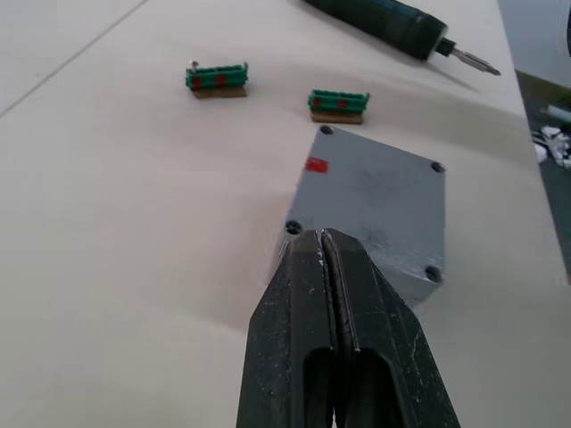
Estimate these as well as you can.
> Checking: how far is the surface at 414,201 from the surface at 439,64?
235mm
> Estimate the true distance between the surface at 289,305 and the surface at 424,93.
292mm
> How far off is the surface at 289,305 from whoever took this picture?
65mm
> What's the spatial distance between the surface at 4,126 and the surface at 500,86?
396mm
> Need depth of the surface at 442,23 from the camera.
306mm
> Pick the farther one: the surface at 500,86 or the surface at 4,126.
the surface at 500,86
